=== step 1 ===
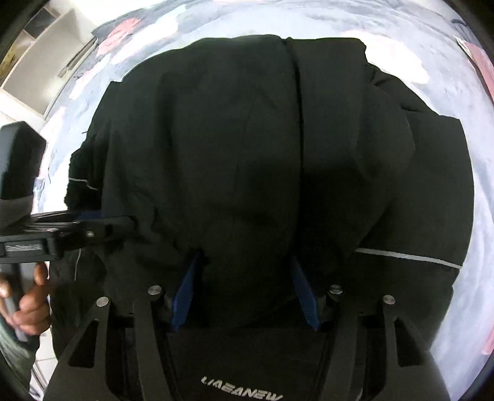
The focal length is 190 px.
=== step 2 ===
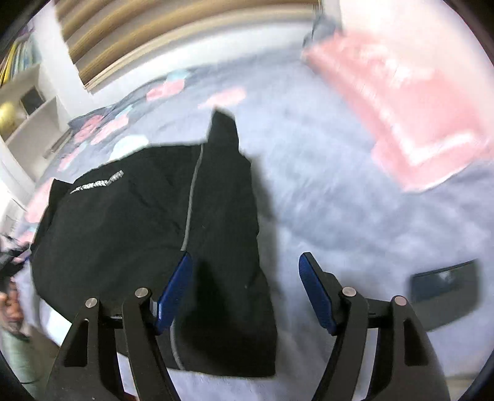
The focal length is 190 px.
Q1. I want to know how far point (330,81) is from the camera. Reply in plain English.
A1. About 0.466 metres from the camera.

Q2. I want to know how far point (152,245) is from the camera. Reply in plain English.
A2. The depth is 0.177 metres.

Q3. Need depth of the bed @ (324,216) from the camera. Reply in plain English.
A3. Maybe 0.242 metres.

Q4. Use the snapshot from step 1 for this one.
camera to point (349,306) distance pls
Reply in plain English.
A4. 0.065 metres.

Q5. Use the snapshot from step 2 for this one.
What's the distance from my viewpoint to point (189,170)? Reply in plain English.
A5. It's about 0.225 metres away.

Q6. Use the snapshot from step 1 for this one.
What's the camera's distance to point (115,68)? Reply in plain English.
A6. Roughly 0.297 metres.

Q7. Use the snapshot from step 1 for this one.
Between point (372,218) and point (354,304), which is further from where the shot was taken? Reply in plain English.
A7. point (372,218)

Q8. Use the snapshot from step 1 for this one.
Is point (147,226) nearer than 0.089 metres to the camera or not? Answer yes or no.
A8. no

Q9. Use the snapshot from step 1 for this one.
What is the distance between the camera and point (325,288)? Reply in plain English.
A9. Point (325,288) sits about 0.078 metres away.

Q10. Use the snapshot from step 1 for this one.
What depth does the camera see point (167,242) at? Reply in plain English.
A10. The camera is 0.138 metres from point (167,242).

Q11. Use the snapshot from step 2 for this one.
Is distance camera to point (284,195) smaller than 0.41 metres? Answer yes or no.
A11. yes

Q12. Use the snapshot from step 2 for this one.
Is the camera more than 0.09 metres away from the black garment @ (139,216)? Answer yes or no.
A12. yes

